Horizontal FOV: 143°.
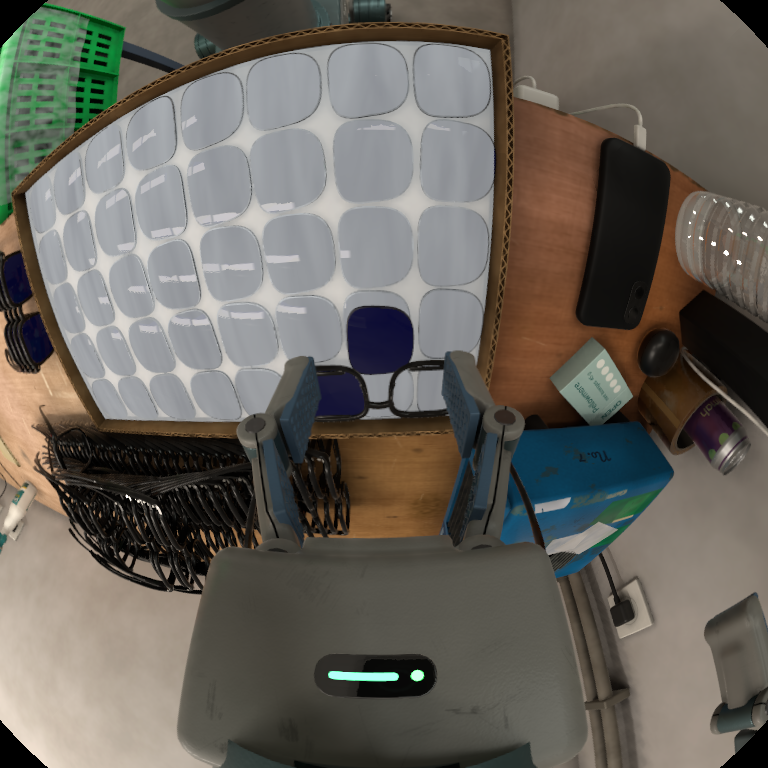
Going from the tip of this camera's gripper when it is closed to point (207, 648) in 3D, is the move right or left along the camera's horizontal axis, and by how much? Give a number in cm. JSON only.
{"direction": "left", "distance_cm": 2.9}

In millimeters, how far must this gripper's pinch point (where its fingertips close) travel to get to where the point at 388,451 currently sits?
174

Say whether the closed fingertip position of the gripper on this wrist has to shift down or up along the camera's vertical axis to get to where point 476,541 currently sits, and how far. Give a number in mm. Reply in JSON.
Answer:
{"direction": "down", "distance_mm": 35}

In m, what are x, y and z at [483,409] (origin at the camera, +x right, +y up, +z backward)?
(0.036, -0.009, -0.108)

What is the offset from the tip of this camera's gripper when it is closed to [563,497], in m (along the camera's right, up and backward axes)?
(0.133, -0.081, -0.052)

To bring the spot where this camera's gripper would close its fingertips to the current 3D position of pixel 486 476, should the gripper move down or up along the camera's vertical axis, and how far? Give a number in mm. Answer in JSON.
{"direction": "down", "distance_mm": 24}

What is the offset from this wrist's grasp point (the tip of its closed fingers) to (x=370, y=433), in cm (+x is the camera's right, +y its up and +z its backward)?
(-0.9, -3.6, -10.0)

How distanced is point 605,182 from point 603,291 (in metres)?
0.085

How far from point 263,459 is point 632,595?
54.1 cm

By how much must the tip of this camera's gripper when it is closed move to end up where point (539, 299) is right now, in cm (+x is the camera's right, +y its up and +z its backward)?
(12.0, 6.6, -7.0)

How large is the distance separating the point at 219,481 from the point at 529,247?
0.309 m

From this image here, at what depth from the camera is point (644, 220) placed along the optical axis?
0.152m

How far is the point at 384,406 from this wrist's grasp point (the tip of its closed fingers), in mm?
96

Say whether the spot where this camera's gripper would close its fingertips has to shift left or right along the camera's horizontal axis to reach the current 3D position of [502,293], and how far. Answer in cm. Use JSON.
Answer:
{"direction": "right", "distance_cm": 7.4}

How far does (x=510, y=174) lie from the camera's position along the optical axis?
13.0cm

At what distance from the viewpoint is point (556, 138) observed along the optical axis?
13.6 centimetres

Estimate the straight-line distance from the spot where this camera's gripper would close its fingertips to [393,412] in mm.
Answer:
101

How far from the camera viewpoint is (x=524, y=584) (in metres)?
0.043

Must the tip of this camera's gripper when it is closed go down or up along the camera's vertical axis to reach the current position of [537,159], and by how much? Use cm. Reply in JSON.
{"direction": "up", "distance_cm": 15.0}

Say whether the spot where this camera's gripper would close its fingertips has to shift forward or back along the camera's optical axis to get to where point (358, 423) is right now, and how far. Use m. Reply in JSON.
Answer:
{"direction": "forward", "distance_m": 0.109}
